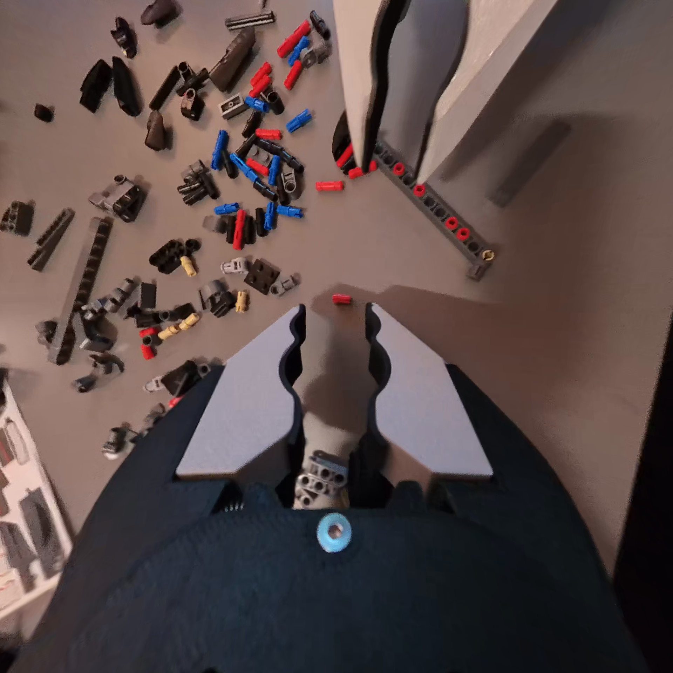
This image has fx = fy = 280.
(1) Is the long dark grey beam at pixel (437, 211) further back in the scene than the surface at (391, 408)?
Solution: yes
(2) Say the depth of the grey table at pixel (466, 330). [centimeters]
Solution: It's roughly 14.7 centimeters from the lens.
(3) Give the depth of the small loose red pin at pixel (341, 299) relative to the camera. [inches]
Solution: 6.1 inches from the camera.
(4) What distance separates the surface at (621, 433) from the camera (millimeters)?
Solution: That's 132 millimeters.
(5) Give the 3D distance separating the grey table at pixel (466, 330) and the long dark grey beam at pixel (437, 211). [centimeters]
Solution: ~6.4 centimeters
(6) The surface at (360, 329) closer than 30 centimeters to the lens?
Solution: yes
